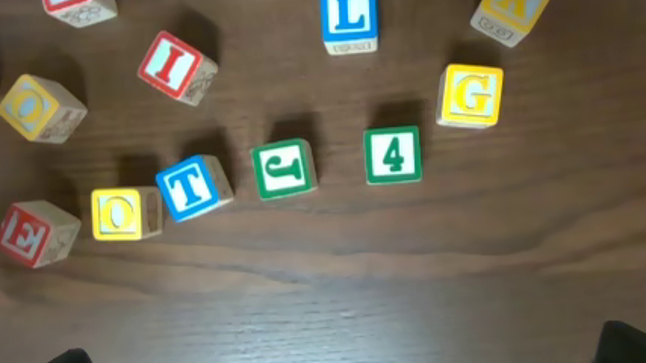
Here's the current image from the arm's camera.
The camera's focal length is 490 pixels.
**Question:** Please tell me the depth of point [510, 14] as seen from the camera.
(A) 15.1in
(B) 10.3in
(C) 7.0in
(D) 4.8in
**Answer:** (B)

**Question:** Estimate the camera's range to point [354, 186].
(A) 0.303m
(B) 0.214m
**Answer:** (A)

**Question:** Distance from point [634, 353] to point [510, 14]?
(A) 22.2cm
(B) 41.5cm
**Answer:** (A)

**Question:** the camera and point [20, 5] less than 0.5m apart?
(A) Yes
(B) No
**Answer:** (A)

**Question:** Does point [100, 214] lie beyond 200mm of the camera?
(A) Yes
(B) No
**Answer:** (A)

